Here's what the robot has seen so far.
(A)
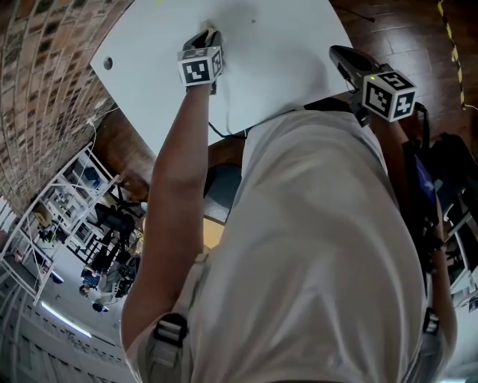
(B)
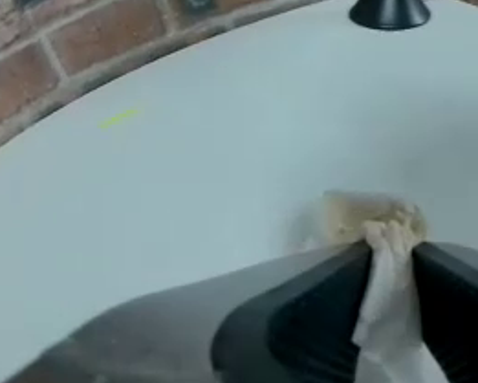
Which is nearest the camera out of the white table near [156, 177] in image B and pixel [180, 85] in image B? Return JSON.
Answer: {"answer": "white table near [156, 177] in image B"}
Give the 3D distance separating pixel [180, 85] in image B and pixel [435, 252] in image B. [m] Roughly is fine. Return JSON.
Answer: {"answer_m": 0.24}
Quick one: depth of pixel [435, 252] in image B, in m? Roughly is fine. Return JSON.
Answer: {"answer_m": 0.09}
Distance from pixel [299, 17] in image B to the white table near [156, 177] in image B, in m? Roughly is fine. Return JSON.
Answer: {"answer_m": 0.23}
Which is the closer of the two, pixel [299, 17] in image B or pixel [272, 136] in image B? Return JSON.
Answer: {"answer": "pixel [272, 136] in image B"}
